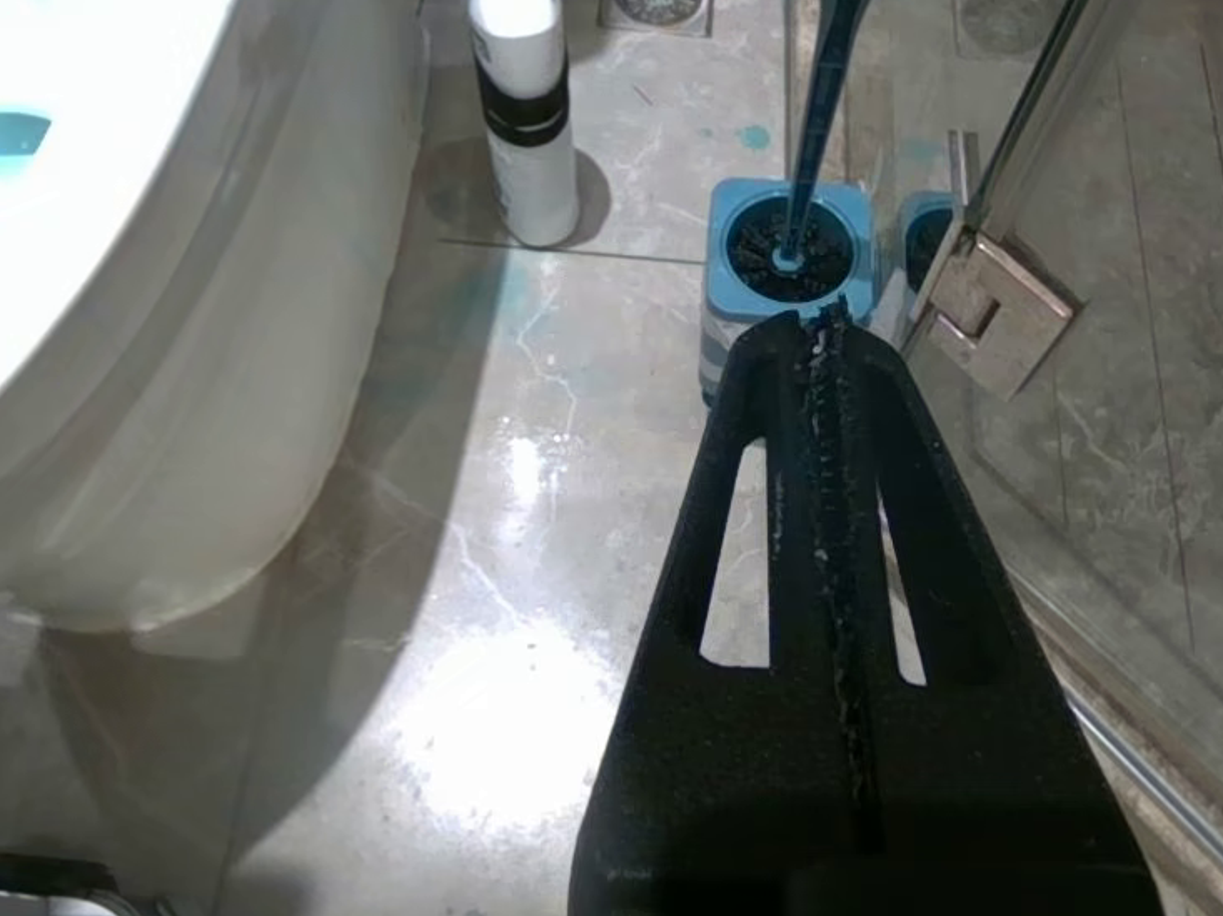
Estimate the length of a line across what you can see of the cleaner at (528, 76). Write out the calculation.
Real span ≈ 5.6 cm
Edges: (479, 82), (565, 73)
Span in the image = √((565 - 479)² + (82 - 73)²) = 86 px
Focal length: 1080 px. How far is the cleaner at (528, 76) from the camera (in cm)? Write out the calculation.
Distance from the camera = focal length · real span / span in the image = 1080 · 5.6 / 86 = 70.3 cm
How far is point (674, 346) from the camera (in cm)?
82.2
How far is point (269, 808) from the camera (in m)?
0.671
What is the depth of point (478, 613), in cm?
72.8
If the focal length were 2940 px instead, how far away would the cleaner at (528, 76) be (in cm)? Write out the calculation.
Distance from the camera = focal length · real span / span in the image = 2940 · 5.6 / 86 = 191.4 cm
